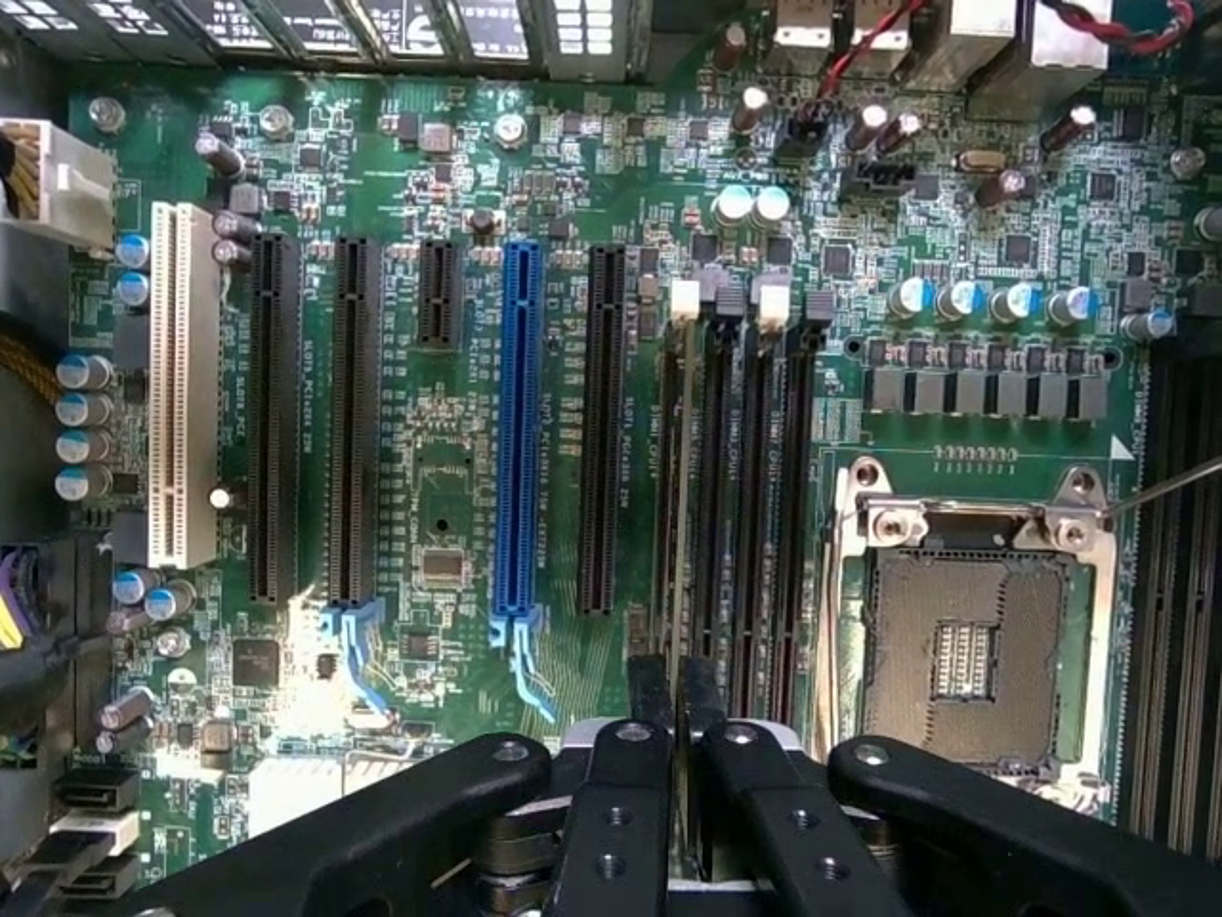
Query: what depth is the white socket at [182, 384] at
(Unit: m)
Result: 0.173 m
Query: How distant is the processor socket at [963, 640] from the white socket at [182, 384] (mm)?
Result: 201 mm
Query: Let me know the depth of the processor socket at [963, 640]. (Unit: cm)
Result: 19.1 cm
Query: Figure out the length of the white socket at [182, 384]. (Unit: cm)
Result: 8.4 cm
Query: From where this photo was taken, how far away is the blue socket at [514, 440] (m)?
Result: 0.182 m
